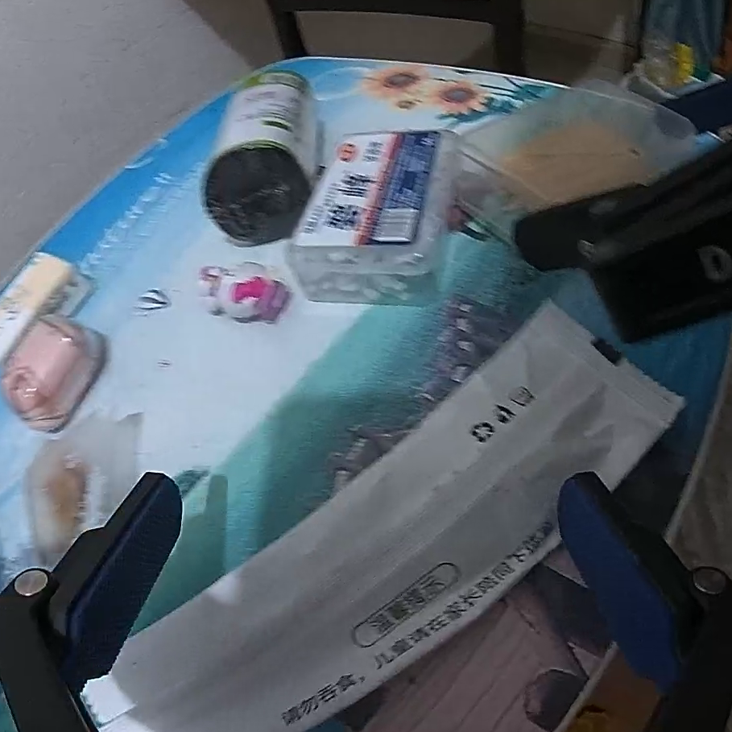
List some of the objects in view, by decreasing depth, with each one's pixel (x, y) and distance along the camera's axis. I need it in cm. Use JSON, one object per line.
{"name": "dark cylindrical bottle", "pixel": [259, 177], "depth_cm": 18.3}
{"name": "pink cartoon figurine", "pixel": [246, 293], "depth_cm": 17.0}
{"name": "clear plastic box", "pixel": [373, 227], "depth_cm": 16.3}

